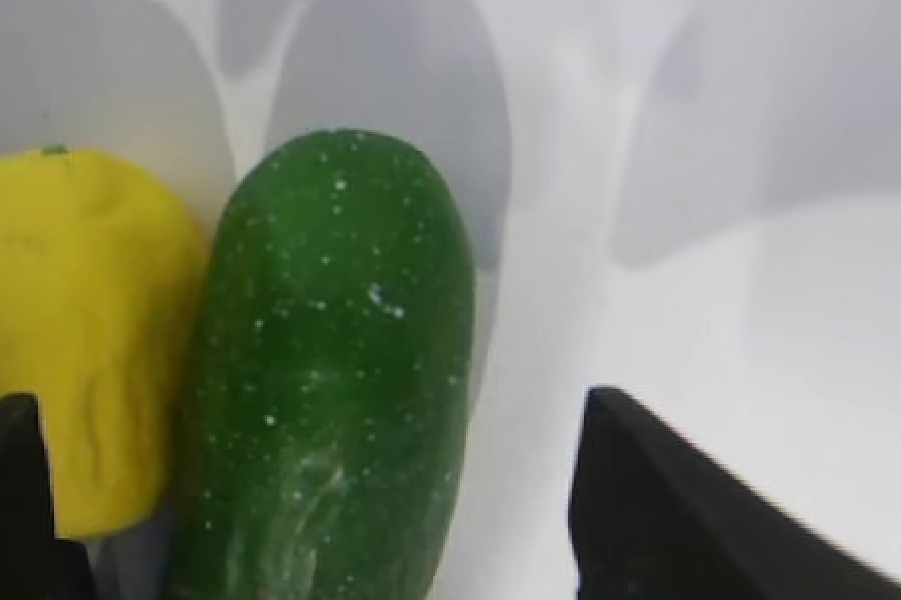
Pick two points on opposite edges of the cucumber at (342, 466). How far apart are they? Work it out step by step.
True size ≈ 4.3 cm
Opposite edges: (186, 438), (457, 487)
Size in pixels = √((457 − 186)² + (487 − 438)²) = 275 px
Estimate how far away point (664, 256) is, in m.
0.146
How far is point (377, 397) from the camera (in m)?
0.134
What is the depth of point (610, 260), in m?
0.150
